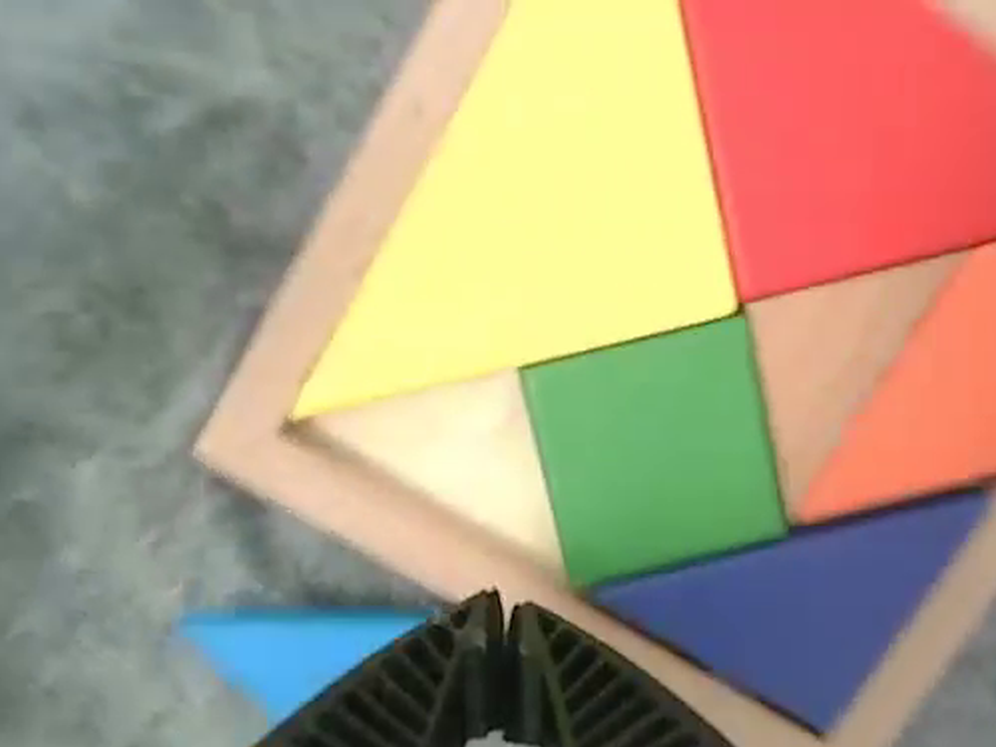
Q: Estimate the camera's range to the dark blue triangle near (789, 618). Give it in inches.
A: Maybe 6.1 in.
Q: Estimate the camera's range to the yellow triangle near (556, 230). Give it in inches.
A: Maybe 5.5 in.
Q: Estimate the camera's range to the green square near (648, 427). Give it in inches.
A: Maybe 5.8 in.
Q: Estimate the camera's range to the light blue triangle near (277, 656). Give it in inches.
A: Maybe 5.8 in.
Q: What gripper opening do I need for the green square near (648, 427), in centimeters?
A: Roughly 3.7 cm.
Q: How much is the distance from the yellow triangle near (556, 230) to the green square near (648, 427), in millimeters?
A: Approximately 35 mm.
